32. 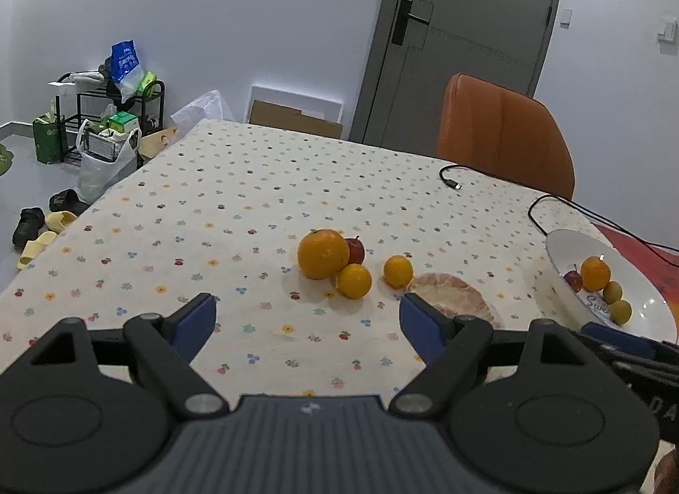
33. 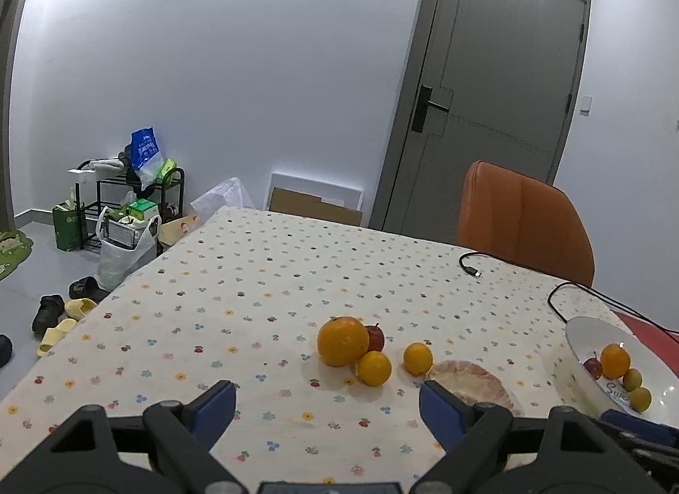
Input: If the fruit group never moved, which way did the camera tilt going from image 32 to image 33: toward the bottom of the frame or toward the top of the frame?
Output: toward the top of the frame
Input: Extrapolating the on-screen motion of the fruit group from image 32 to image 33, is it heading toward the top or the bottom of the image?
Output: the bottom
